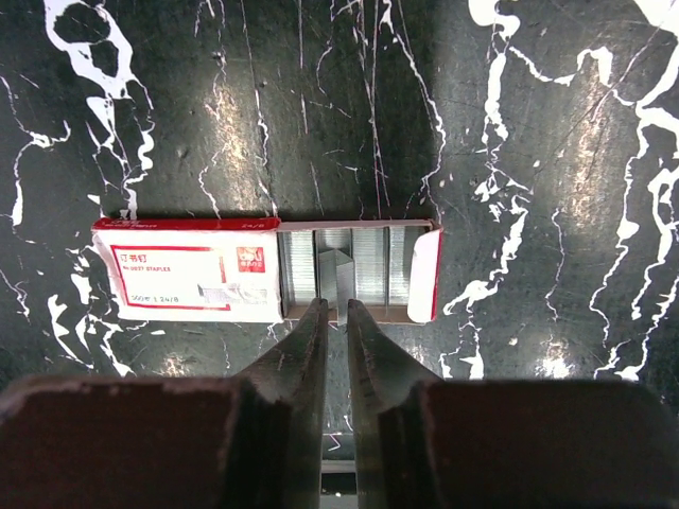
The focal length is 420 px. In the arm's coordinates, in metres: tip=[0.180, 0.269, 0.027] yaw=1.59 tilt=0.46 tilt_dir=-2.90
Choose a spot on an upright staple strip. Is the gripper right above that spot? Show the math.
Upright staple strip: at (337, 278)
Where the gripper would land: (343, 294)
Offset right in the picture ≈ -0.002 m
Offset up in the picture ≈ 0.007 m
Picture right, in the arm's axes = (cos(yaw), sin(yaw)) = (cos(1.59), sin(1.59)) = (-0.019, 1.000)
Picture up, in the arm's axes = (-sin(yaw), cos(yaw)) = (-1.000, -0.019)
Move = offset right · picture right + offset up · picture up = -0.002 · (-0.019, 1.000) + 0.007 · (-1.000, -0.019) = (-0.007, -0.002) m
Goal = tip + move = (0.180, 0.269) + (-0.007, -0.002) = (0.173, 0.267) m
Distance to move = √((-0.007)² + (-0.002)²) = 0.007 m
Lined up (within 0.02 m)? 0.007 < 0.02, so yes
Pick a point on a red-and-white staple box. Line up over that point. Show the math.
Red-and-white staple box: at (266, 270)
Where the gripper would land: (343, 294)
Offset right in the picture ≈ -0.028 m
Offset up in the picture ≈ 0.013 m
Picture right, in the arm's axes = (cos(yaw), sin(yaw)) = (cos(1.59), sin(1.59)) = (-0.019, 1.000)
Picture up, in the arm's axes = (-sin(yaw), cos(yaw)) = (-1.000, -0.019)
Move = offset right · picture right + offset up · picture up = -0.028 · (-0.019, 1.000) + 0.013 · (-1.000, -0.019) = (-0.012, -0.028) m
Goal = tip + move = (0.180, 0.269) + (-0.012, -0.028) = (0.168, 0.241) m
Distance to move = √((-0.012)² + (-0.028)²) = 0.030 m
Lined up before the move (within 0.02 m)? 0.030 ≥ 0.02, so no
